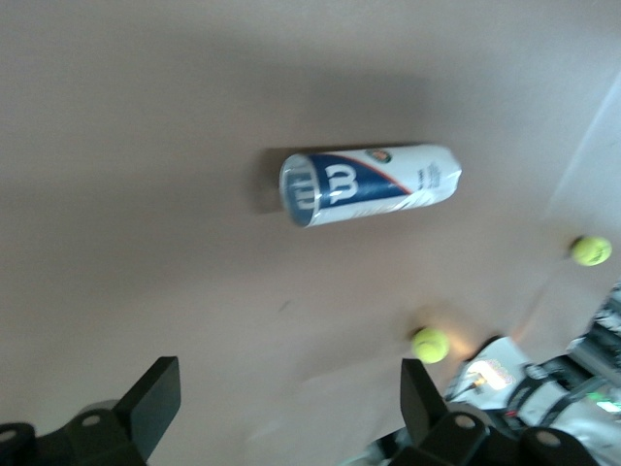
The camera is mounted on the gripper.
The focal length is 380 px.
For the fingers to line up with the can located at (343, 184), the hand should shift 4.0 centimetres right.
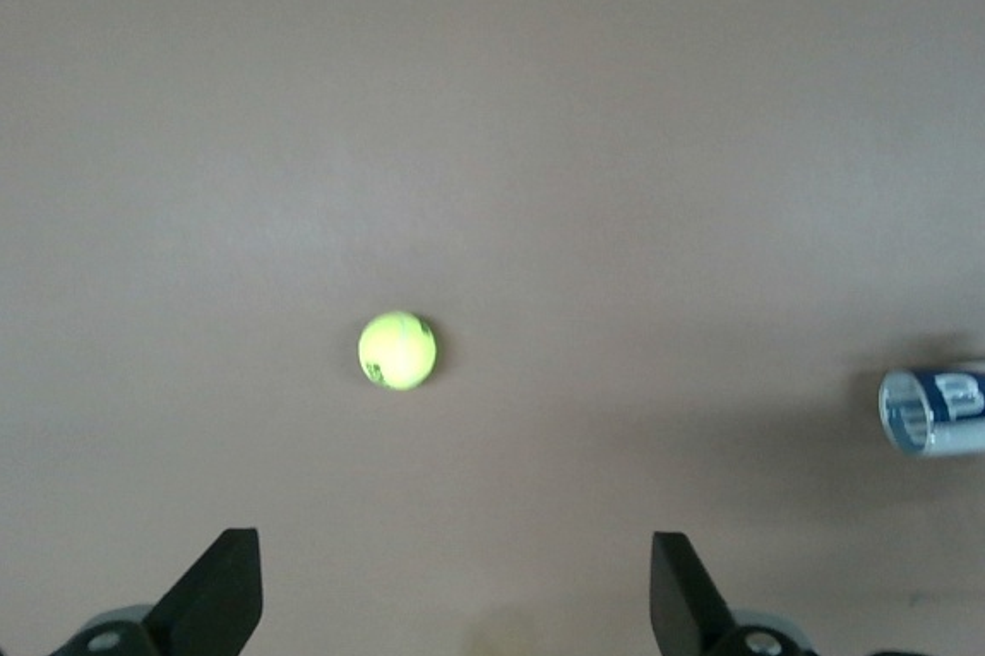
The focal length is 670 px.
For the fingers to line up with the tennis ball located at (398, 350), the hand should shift 7.6 centimetres left.
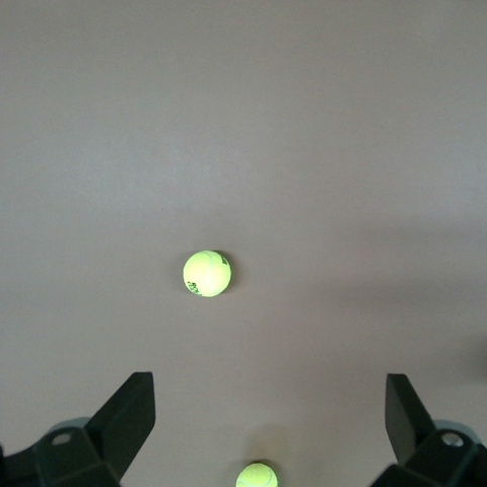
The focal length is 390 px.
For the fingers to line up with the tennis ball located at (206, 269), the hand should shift 11.5 centimetres left.
